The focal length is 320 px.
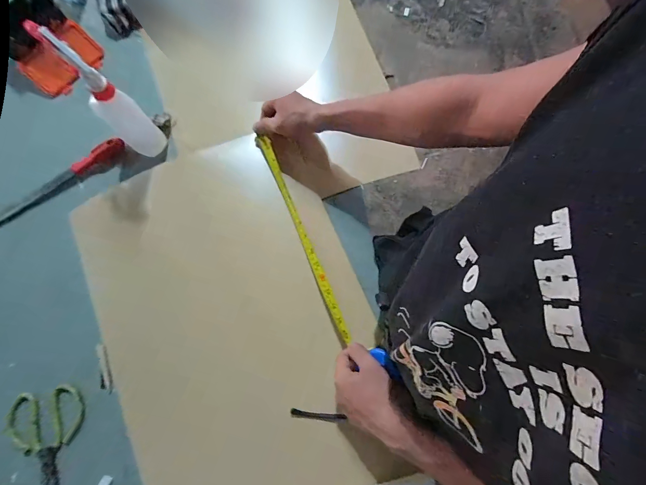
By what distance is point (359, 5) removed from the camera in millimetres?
1617

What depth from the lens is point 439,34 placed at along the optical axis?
5.251 feet

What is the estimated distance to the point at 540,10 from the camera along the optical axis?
163.8cm

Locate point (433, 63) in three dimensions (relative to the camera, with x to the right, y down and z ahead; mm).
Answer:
(560, -907, 1606)

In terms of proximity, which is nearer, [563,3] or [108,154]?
[108,154]

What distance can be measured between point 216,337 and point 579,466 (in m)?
0.529

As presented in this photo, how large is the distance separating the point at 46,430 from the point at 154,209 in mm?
401

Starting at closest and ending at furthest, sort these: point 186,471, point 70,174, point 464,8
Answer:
point 186,471 < point 70,174 < point 464,8

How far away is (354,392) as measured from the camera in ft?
1.466

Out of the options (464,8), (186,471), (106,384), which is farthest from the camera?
(464,8)

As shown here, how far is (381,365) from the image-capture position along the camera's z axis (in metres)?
0.458

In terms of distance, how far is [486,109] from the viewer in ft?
1.133

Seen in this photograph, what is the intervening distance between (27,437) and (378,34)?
1.885m

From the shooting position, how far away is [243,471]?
18.87 inches

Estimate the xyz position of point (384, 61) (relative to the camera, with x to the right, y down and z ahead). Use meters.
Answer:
(0.304, -0.898, 1.576)

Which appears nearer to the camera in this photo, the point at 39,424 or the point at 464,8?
the point at 39,424

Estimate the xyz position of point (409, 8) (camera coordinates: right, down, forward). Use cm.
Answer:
(44.2, -120.2, 162.7)

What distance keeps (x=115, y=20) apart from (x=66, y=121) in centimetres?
23.5

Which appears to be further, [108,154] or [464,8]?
[464,8]

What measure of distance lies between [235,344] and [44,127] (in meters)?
0.604

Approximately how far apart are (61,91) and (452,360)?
87.0 cm

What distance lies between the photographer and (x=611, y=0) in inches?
69.85

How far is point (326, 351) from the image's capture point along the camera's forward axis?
0.608m
